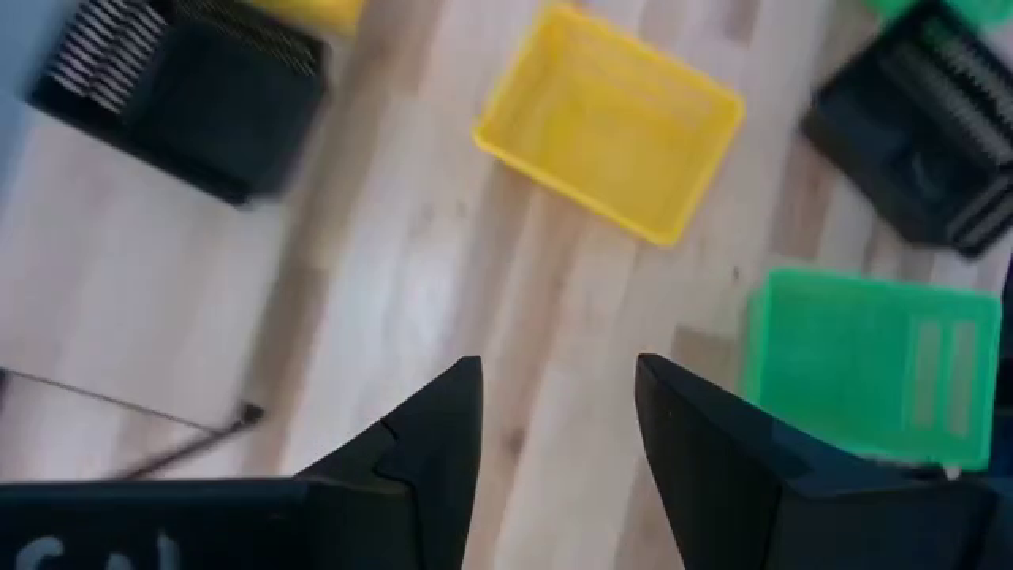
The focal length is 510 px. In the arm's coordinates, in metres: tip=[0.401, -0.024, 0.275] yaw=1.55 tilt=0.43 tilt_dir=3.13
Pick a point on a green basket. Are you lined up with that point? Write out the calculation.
Green basket: at (874, 350)
Spot straight below the gripper: (527, 345)
Offset right in the picture ≈ 0.261 m
Offset up in the picture ≈ -0.004 m
Picture right, in the arm's axes = (cos(yaw), sin(yaw)) = (cos(1.55), sin(1.55)) = (0.021, 1.000)
Picture up, in the arm's axes = (-sin(yaw), cos(yaw)) = (-1.000, 0.021)
Move = offset right × picture right + offset up × picture up = 0.261 × (0.021, 1.000) + (-0.004) × (-1.000, 0.021) = (0.009, 0.261) m
New position = tip + move = (0.401, -0.024) + (0.009, 0.261) = (0.410, 0.237) m
Length of the move = √(0.009² + 0.261²) = 0.261 m
Lined up (within 0.02 m)? 0.261 ≥ 0.02, so no
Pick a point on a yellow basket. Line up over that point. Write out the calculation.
Yellow basket: at (610, 121)
Spot straight below the gripper: (527, 345)
Offset right in the picture ≈ 0.063 m
Offset up in the picture ≈ 0.173 m
Picture right, in the arm's axes = (cos(yaw), sin(yaw)) = (cos(1.55), sin(1.55)) = (0.021, 1.000)
Picture up, in the arm's axes = (-sin(yaw), cos(yaw)) = (-1.000, 0.021)
Move = offset right × picture right + offset up × picture up = 0.063 × (0.021, 1.000) + 0.173 × (-1.000, 0.021) = (-0.172, 0.067) m
New position = tip + move = (0.401, -0.024) + (-0.172, 0.067) = (0.229, 0.043) m
Length of the move = √((-0.172)² + 0.067²) = 0.185 m
Lined up already (within 0.02 m)? 0.185 ≥ 0.02, so no
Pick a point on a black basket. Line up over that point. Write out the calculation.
Black basket: at (181, 78)
Spot straight below the gripper: (527, 345)
Offset right in the picture ≈ -0.247 m
Offset up in the picture ≈ 0.190 m
Picture right, in the arm's axes = (cos(yaw), sin(yaw)) = (cos(1.55), sin(1.55)) = (0.021, 1.000)
Picture up, in the arm's axes = (-sin(yaw), cos(yaw)) = (-1.000, 0.021)
Move = offset right × picture right + offset up × picture up = -0.247 × (0.021, 1.000) + 0.190 × (-1.000, 0.021) = (-0.195, -0.243) m
New position = tip + move = (0.401, -0.024) + (-0.195, -0.243) = (0.206, -0.267) m
Length of the move = √((-0.195)² + (-0.243)²) = 0.312 m
Lined up already (within 0.02 m)? 0.312 ≥ 0.02, so no
